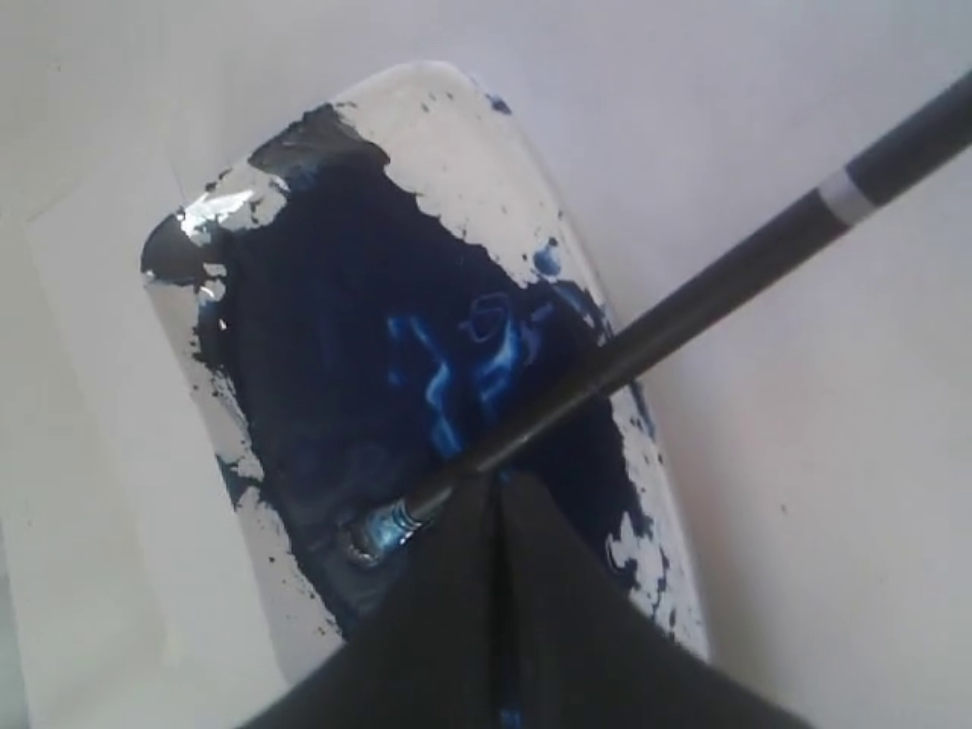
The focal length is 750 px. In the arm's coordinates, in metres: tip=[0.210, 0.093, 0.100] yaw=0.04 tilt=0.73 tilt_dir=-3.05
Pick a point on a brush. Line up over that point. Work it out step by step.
Brush: pixel (684, 312)
Where the gripper would land: (739, 367)
Offset right in the picture ≈ -0.009 m
Offset up in the picture ≈ 0.016 m
Picture right, in the arm's axes = (cos(yaw), sin(yaw)) = (cos(0.04), sin(0.04)) = (0.999, 0.040)
Picture up, in the arm's axes = (-sin(yaw), cos(yaw)) = (-0.040, 0.999)
Move = offset right × picture right + offset up × picture up = -0.009 × (0.999, 0.040) + 0.016 × (-0.040, 0.999) = (-0.010, 0.016) m
New position = tip + move = (0.210, 0.093) + (-0.010, 0.016) = (0.200, 0.109) m
Distance to move = √((-0.010)² + 0.016²) = 0.019 m
Lined up already (within 0.02 m)? 0.019 < 0.02, so yes
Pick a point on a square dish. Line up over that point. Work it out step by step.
Square dish: pixel (456, 137)
Where the gripper would land: (739, 367)
Offset right in the picture ≈ -0.087 m
Offset up in the picture ≈ 0.047 m
Picture right, in the arm's axes = (cos(yaw), sin(yaw)) = (cos(0.04), sin(0.04)) = (0.999, 0.040)
Picture up, in the arm's axes = (-sin(yaw), cos(yaw)) = (-0.040, 0.999)
Move = offset right × picture right + offset up × picture up = -0.087 × (0.999, 0.040) + 0.047 × (-0.040, 0.999) = (-0.089, 0.043) m
New position = tip + move = (0.210, 0.093) + (-0.089, 0.043) = (0.121, 0.136) m
Distance to move = √((-0.089)² + 0.043²) = 0.099 m
Lined up already (within 0.02 m)? 0.099 ≥ 0.02, so no
